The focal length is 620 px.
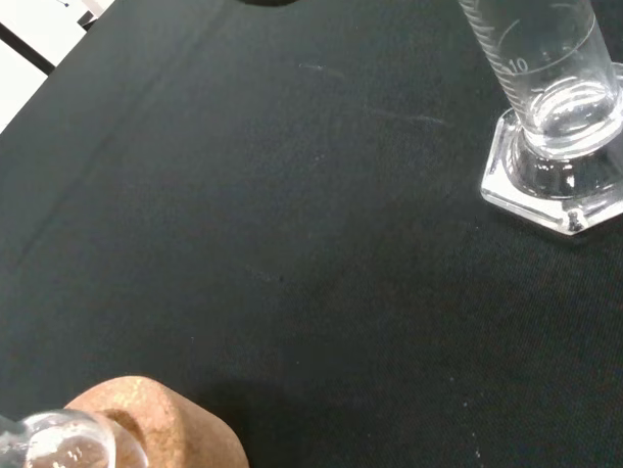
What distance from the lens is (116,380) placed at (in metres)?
0.192

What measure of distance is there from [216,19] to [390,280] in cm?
30.9

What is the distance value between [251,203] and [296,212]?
30 mm

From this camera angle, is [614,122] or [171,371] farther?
[171,371]

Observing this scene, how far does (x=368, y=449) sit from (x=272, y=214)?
0.115 m

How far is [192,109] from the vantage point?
0.367 m

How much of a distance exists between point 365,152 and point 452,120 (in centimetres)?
3.7

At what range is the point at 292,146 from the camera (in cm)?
27.8

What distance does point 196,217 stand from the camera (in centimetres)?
28.9

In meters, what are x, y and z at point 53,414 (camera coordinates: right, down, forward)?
(-0.069, 0.048, 0.169)

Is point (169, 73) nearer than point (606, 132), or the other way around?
point (606, 132)

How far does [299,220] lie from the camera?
0.242 meters

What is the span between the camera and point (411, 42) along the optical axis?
275 millimetres

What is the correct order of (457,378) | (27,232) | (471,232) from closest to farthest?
(457,378) < (471,232) < (27,232)

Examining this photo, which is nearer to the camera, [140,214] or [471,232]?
[471,232]

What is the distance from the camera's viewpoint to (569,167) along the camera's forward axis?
0.172 metres

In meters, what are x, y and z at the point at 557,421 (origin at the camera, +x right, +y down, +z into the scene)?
(0.055, 0.042, 0.142)

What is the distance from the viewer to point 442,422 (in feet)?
0.518

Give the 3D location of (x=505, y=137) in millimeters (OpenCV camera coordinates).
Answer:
(61, -31, 198)

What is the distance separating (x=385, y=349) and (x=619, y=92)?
95 millimetres

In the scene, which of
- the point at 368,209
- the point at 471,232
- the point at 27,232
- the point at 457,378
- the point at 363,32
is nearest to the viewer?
the point at 457,378

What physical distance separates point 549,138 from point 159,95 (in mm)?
297

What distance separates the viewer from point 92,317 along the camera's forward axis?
0.941 ft
